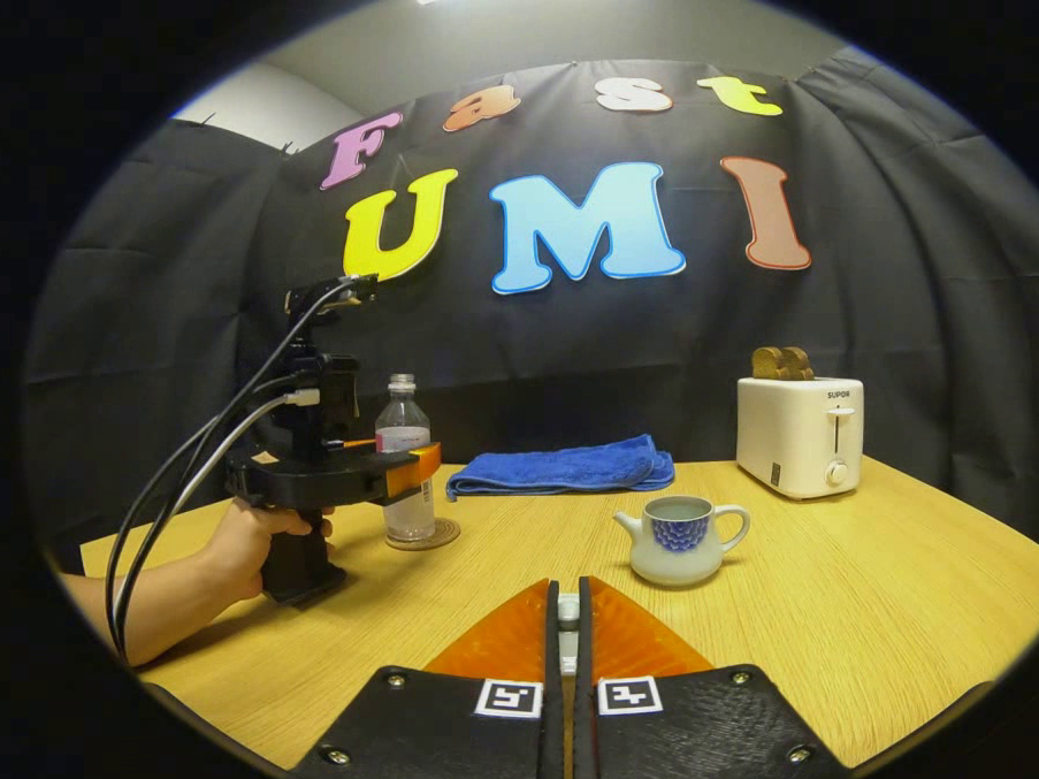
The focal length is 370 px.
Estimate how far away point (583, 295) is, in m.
0.619
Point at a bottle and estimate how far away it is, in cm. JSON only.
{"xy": [402, 429], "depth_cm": 32.7}
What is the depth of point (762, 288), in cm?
56.7
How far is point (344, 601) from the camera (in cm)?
23.6
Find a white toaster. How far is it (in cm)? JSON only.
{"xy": [800, 415], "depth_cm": 37.2}
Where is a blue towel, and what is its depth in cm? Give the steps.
Pixel: (621, 464)
Opposite edges: (456, 473), (672, 461)
Size in pixels = √((672 - 456)² + (473 - 461)²) = 216 px
Real size ≈ 35.0 cm
Distance = focal length · real size / size in pixels = 370 · 35.0 / 216 = 60.0 cm
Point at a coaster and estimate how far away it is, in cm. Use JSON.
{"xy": [448, 531], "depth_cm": 39.2}
